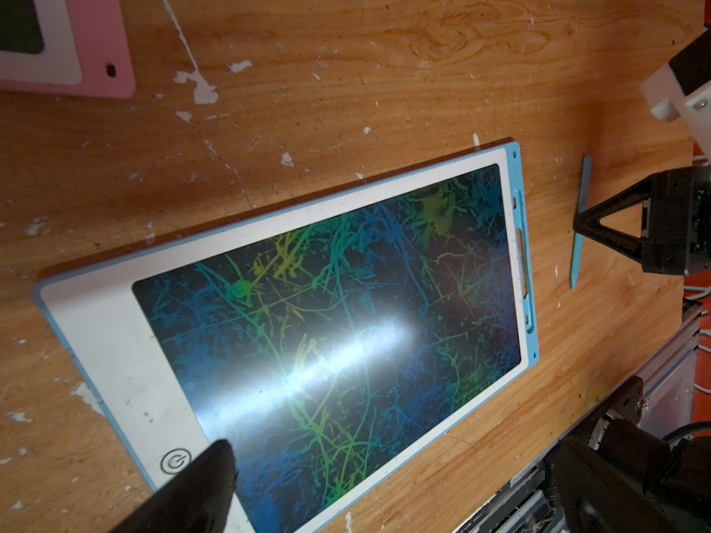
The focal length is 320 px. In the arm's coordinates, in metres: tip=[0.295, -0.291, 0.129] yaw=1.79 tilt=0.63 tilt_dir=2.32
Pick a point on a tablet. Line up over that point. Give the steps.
Tablet: pixel (313, 334)
Spot straight below the gripper: (295, 343)
Error right in the image ≈ 0.011 m
Error up in the image ≈ 0.004 m
Image right, in the arm's axes = (cos(yaw), sin(yaw)) = (cos(1.79), sin(1.79)) = (-0.217, 0.976)
Image up, in the arm's axes = (-sin(yaw), cos(yaw)) = (-0.976, -0.217)
Move = error right × image right + error up × image up = 0.011 × (-0.217, 0.976) + 0.004 × (-0.976, -0.217) = (-0.006, 0.010) m
Target = tip + move = (0.295, -0.291) + (-0.006, 0.010) = (0.289, -0.281) m
Distance to move = √((-0.006)² + 0.010²) = 0.012 m
Already lined up (within 0.02 m)? 0.012 < 0.02, so yes
